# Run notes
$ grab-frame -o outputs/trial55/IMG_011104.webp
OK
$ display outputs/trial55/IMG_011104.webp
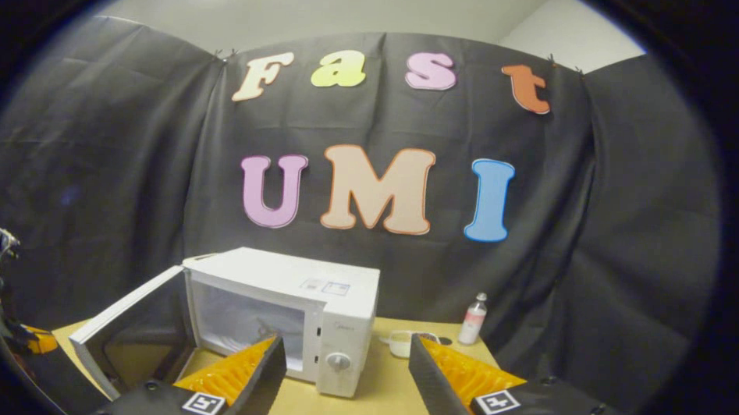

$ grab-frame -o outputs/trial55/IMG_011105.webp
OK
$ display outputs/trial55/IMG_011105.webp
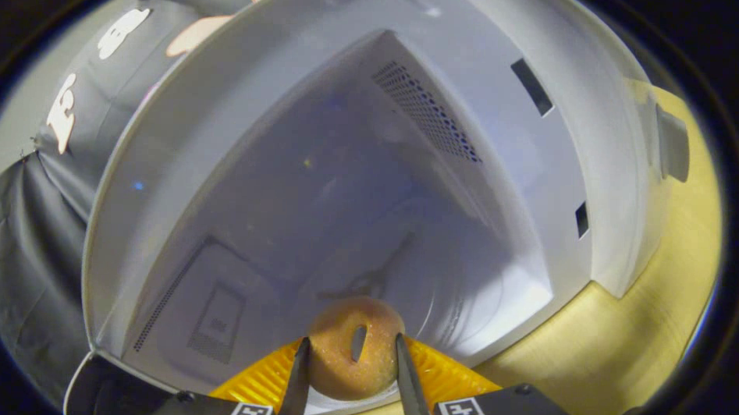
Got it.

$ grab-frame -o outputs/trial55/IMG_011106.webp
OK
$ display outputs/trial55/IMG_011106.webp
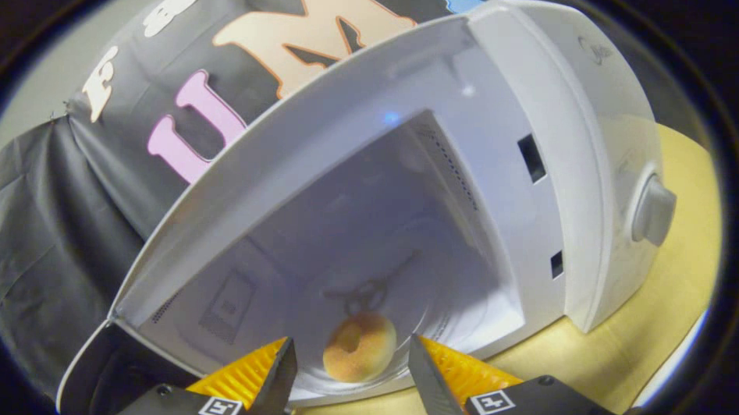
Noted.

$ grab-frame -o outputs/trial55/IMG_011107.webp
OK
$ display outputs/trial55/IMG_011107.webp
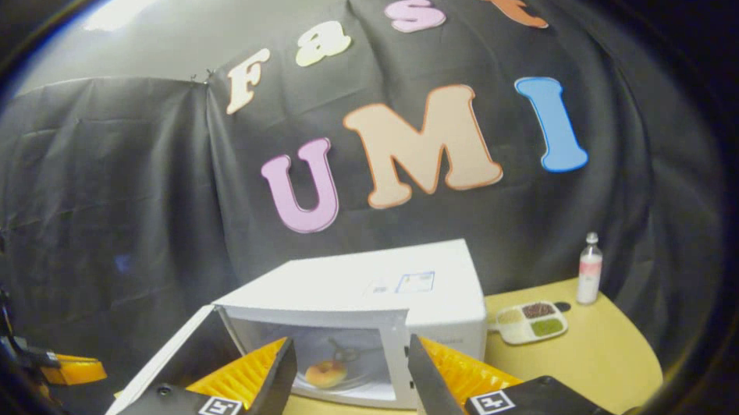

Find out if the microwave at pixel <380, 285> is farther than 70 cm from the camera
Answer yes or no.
no

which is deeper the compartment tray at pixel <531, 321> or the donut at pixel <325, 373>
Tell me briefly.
Farther: the compartment tray

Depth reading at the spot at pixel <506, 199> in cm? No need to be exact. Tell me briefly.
The depth is 58 cm.

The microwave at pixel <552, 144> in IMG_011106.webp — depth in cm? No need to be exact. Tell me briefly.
8 cm, roughly.

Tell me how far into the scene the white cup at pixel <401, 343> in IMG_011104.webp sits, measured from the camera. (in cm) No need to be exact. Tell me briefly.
About 61 cm.

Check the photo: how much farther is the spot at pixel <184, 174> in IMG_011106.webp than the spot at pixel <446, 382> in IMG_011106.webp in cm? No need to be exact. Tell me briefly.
The gap is 41 cm.

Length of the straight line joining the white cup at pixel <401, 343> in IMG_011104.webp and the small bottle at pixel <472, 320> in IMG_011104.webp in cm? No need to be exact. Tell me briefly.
~23 cm

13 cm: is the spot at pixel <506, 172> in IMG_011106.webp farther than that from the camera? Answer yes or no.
no

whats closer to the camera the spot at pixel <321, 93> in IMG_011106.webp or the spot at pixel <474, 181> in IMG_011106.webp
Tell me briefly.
The spot at pixel <321, 93> in IMG_011106.webp is closest.

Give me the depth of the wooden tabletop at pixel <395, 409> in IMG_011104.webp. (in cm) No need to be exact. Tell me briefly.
That's 35 cm.

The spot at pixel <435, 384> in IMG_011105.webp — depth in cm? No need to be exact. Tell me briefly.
7 cm, roughly.

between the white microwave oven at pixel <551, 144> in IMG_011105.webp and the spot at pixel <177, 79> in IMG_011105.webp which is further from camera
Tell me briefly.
Looks like the white microwave oven at pixel <551, 144> in IMG_011105.webp.

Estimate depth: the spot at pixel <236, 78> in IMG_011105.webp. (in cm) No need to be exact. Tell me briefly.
The depth is 5 cm.

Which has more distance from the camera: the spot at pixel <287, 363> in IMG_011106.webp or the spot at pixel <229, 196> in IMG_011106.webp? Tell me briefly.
The spot at pixel <287, 363> in IMG_011106.webp, by depth.

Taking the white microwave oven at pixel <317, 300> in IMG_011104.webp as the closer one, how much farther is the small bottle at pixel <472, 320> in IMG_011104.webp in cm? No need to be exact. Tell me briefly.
23 cm.

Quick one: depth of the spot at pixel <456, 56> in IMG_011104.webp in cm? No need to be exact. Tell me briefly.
The camera is 76 cm from the spot at pixel <456, 56> in IMG_011104.webp.

